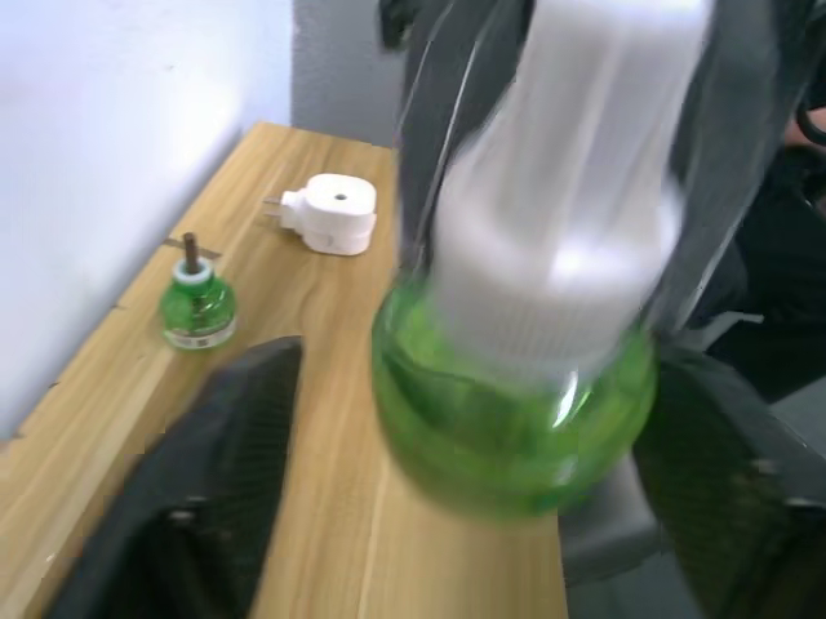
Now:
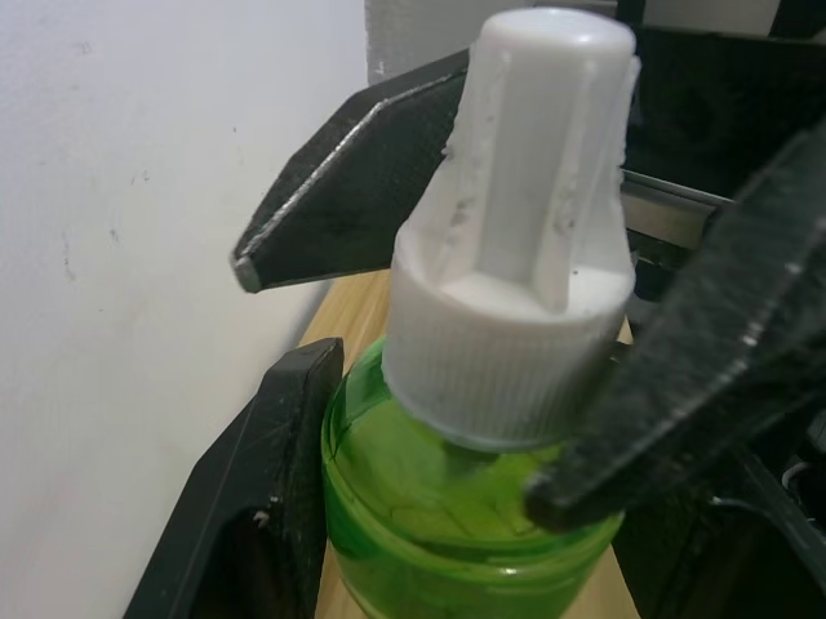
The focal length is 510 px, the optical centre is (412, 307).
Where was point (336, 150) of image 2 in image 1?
moved
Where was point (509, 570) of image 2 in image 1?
moved
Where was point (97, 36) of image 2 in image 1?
out of view
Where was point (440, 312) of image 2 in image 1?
moved
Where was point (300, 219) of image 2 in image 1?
moved
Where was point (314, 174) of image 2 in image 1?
moved
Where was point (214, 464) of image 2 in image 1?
on the gripper
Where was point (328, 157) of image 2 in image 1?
moved
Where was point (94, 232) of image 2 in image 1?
out of view
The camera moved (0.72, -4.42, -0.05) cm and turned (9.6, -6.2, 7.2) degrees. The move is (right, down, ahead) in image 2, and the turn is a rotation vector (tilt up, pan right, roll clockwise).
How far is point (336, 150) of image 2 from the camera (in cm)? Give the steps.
In image 1: it moved, so can't triangulate
Depth by eye ≈ 6.5 cm
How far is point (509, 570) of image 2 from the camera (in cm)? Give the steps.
In image 1: it moved, so can't triangulate
Depth by eye ≈ 6.0 cm
